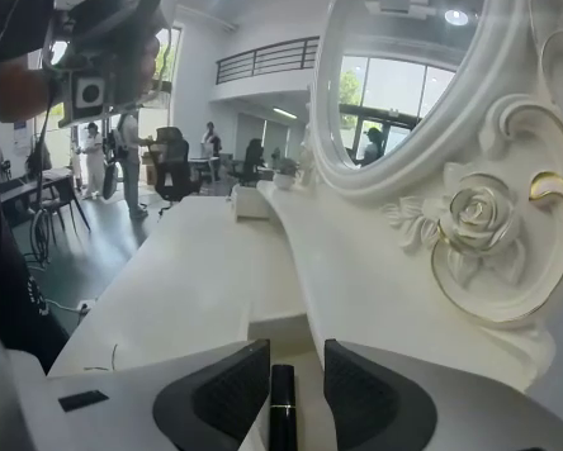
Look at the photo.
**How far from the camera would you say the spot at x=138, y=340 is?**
approximately 179 mm

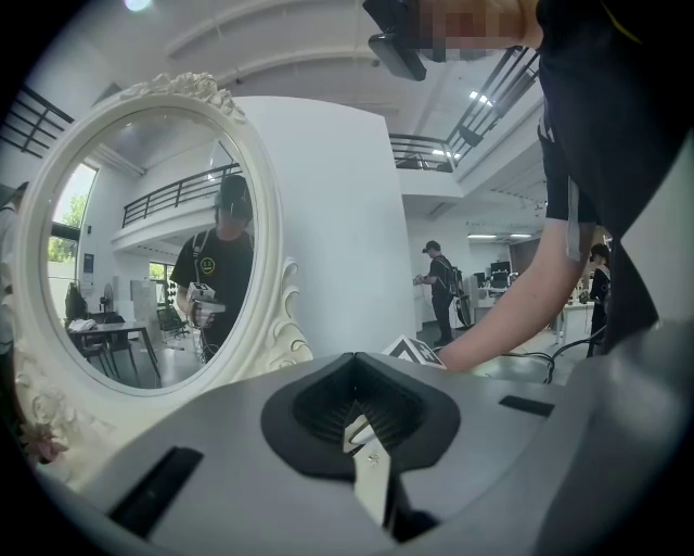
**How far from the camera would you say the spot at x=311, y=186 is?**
approximately 661 mm

